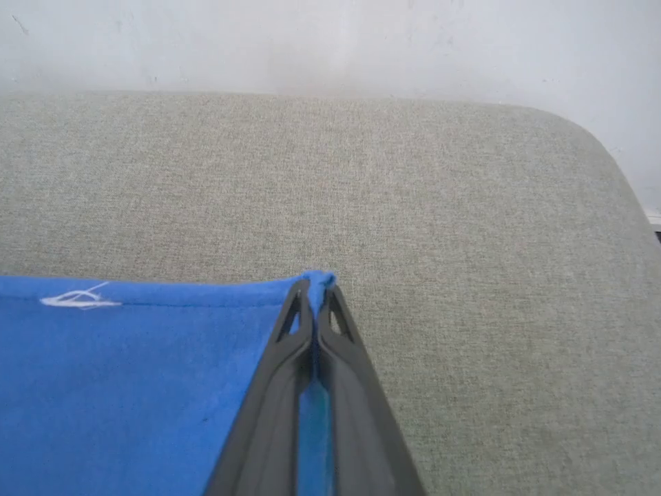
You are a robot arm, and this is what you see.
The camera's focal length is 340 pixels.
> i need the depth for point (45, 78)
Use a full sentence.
Seen from the camera, point (45, 78) lies at a depth of 376 millimetres.
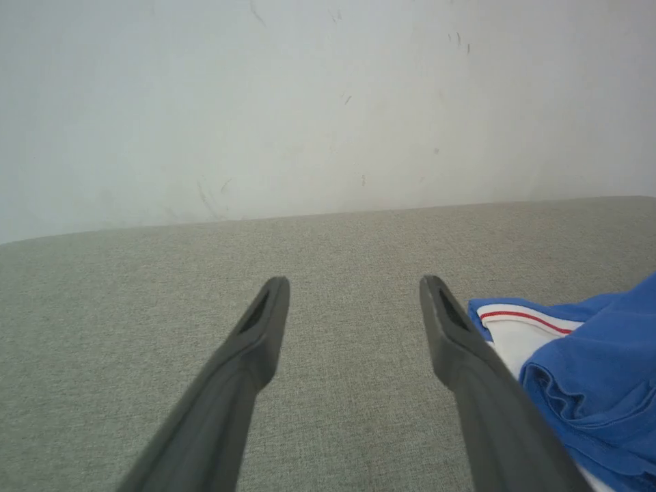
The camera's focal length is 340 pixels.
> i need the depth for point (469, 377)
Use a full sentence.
Seen from the camera, point (469, 377) lies at a depth of 69 millimetres.
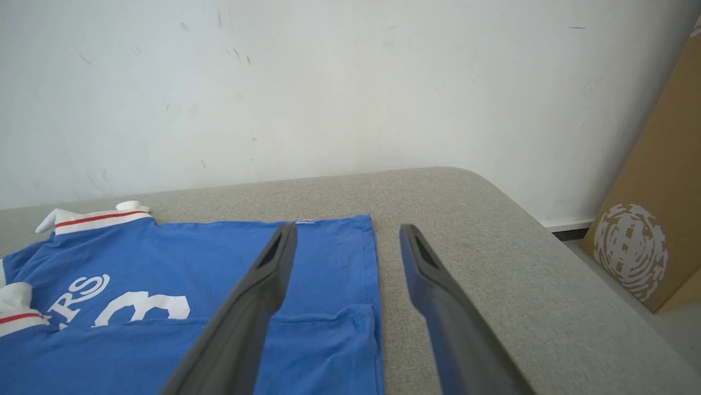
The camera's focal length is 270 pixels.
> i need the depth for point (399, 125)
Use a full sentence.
Seen from the camera, point (399, 125) lies at a depth of 593 millimetres.
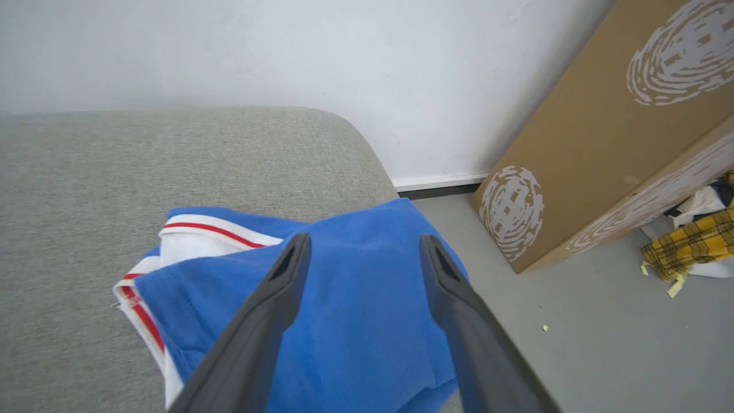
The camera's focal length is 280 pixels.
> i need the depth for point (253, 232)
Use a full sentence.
Seen from the camera, point (253, 232) lies at a depth of 211 millimetres.
